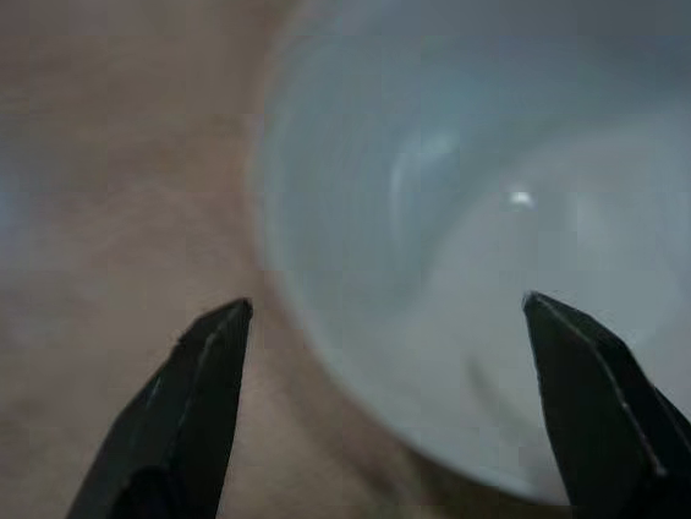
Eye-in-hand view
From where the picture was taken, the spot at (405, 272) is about 16.3 cm away.
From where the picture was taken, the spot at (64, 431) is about 15.4 cm away.
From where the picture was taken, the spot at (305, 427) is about 14.2 cm away.
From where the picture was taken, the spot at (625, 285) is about 14.9 cm away.
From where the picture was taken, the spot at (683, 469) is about 6.4 cm away.
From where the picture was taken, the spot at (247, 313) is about 10.7 cm away.
